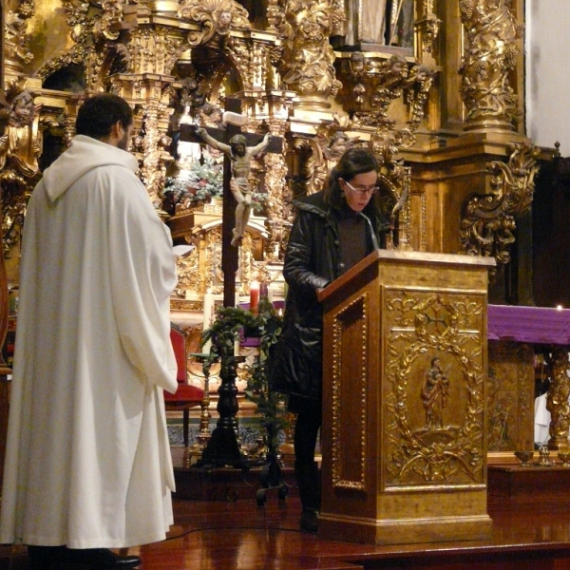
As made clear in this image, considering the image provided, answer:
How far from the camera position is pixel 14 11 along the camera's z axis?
14.8 meters

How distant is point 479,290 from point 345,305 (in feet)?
1.74

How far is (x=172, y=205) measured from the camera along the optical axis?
15.7 meters

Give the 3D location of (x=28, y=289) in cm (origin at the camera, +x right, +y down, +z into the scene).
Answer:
(-84, 1, 618)

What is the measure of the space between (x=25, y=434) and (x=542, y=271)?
12222 mm

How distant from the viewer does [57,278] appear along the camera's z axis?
19.9ft

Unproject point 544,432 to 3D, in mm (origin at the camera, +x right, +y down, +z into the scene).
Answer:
(2075, 1179, 15103)

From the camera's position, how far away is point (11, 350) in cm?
1305

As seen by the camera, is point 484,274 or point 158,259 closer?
point 158,259

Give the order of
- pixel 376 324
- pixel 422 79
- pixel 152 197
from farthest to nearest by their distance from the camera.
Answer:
1. pixel 422 79
2. pixel 152 197
3. pixel 376 324

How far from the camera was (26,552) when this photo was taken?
6.93m

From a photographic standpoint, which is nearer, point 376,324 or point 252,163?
point 376,324

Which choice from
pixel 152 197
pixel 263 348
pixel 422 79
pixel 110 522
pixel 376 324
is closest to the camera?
pixel 110 522

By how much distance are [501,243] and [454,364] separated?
10.2 metres

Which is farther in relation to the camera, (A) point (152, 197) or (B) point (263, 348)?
(A) point (152, 197)

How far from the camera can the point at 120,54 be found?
14.9 m

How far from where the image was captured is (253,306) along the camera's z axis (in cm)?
1015

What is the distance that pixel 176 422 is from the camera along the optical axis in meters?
14.2

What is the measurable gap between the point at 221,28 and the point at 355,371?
8.77m

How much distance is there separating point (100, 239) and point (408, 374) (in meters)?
1.41

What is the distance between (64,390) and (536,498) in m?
4.56

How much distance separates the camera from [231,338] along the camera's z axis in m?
9.79

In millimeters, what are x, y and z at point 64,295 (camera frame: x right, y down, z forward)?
(-700, 35, 5992)
